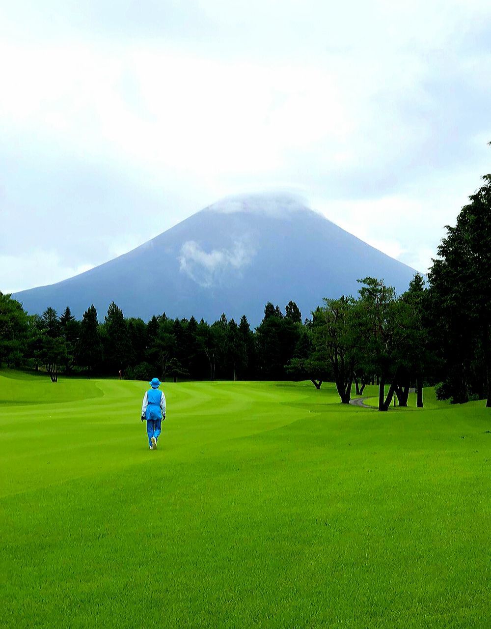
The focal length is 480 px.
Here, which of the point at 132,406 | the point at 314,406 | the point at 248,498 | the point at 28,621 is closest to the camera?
the point at 28,621

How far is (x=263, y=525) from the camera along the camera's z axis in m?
8.03

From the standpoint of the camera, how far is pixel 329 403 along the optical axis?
52.7 metres

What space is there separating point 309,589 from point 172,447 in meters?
11.7

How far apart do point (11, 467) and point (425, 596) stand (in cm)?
1151

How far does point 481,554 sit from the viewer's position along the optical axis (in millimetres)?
6773

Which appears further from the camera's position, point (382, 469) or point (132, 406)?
point (132, 406)

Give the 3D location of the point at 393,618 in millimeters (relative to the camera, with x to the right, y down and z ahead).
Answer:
(1573, 3244, 5094)

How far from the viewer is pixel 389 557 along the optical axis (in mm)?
6633

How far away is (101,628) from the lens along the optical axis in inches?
196

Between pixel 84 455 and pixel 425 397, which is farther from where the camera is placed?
pixel 425 397

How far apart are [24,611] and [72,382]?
54086 millimetres

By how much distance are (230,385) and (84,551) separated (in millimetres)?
64693

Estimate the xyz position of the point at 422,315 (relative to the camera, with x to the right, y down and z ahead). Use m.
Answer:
(14.08, 0.10, 38.00)

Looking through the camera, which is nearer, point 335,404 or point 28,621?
point 28,621

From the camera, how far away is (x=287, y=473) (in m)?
12.1

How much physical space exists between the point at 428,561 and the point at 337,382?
1880 inches

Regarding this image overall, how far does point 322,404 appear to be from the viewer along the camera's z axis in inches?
2002

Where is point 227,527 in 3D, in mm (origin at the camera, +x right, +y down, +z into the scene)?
(-299, 3546, 7977)

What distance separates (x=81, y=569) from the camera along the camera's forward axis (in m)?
6.40

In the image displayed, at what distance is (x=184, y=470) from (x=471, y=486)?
6.82m

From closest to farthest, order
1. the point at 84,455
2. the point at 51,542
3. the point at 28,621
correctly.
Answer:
the point at 28,621, the point at 51,542, the point at 84,455

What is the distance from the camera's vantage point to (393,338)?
3919 centimetres
